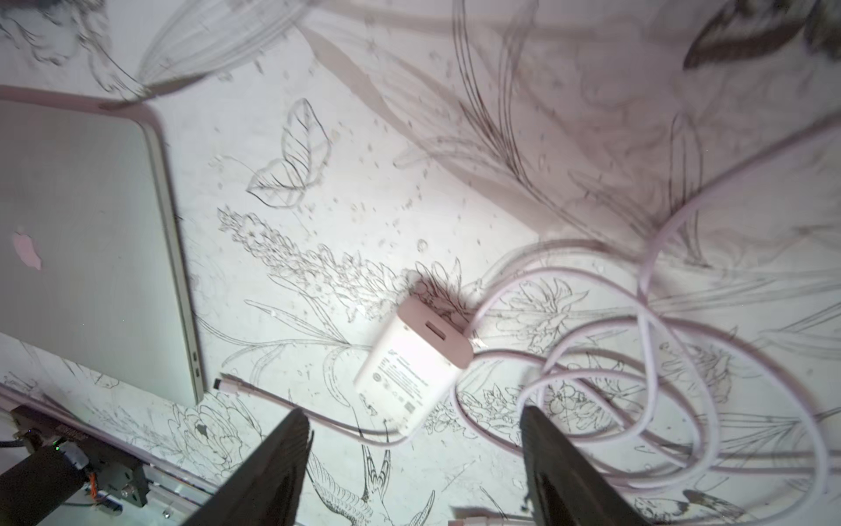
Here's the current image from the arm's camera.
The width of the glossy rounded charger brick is 4.4 centimeters.
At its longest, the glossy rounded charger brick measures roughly 6.2 centimeters.
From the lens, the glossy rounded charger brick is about 15.5 centimeters away.
